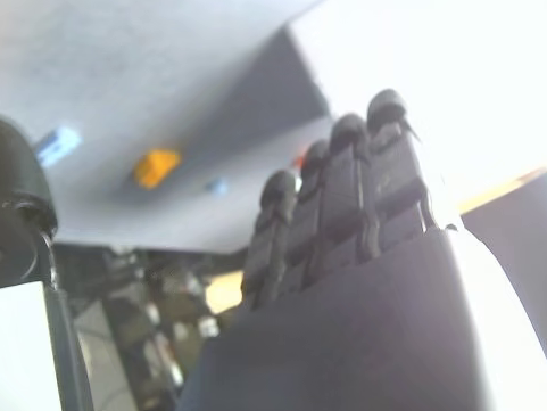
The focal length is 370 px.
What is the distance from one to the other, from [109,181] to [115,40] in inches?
7.04

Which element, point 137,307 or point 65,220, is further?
point 137,307

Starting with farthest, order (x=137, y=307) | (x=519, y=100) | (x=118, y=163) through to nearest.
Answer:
(x=137, y=307)
(x=118, y=163)
(x=519, y=100)

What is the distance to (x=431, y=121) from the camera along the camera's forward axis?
0.23 m

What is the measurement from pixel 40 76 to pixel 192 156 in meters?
0.18

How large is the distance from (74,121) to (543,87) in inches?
12.01

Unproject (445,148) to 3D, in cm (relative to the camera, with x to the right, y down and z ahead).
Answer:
(10.2, -3.4, 22.5)

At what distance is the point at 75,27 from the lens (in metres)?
0.21

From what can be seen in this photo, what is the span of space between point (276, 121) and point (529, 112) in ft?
0.78

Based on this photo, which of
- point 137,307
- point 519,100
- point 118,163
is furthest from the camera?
point 137,307

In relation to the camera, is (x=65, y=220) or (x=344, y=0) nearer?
(x=344, y=0)

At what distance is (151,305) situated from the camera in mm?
2635

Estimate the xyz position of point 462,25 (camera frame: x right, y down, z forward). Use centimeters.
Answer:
(11.6, -11.0, 23.6)

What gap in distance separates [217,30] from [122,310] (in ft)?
8.91

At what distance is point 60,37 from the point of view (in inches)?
8.38

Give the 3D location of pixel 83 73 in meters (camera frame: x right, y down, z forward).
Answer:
(-0.120, -0.083, 0.242)

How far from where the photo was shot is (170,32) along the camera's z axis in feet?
0.79

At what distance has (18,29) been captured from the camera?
19.8 cm

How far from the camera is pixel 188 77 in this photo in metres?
0.29

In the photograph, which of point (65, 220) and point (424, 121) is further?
point (65, 220)

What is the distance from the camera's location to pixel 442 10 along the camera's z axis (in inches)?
9.49

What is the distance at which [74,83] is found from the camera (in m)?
0.25

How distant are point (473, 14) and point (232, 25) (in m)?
0.15
